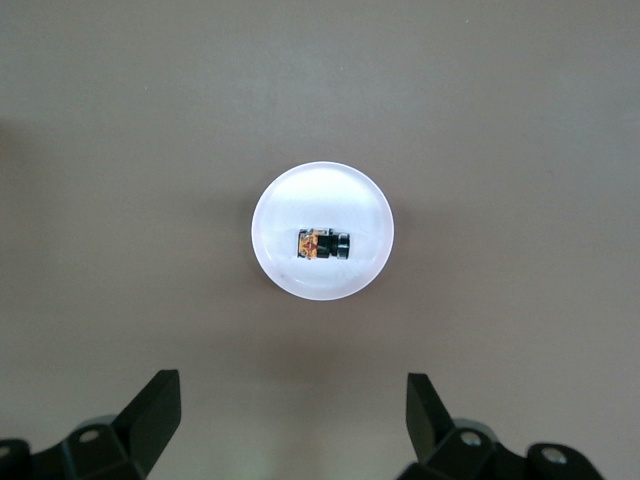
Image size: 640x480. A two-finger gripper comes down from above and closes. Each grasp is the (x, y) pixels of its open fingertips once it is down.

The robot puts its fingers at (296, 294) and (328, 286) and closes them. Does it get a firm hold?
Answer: No

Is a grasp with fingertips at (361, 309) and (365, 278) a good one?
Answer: No

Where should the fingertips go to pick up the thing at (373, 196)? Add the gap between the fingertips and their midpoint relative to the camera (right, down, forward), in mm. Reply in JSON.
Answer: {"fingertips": [[329, 156], [329, 181]], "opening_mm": 32, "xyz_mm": [9, -92, 495]}

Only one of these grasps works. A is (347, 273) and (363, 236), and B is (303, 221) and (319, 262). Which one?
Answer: B

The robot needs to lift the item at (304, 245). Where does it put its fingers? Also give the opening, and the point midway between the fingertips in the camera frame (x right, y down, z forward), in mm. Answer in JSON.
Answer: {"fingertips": [[323, 221], [323, 260]], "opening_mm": 54, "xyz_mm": [1, -1, 514]}

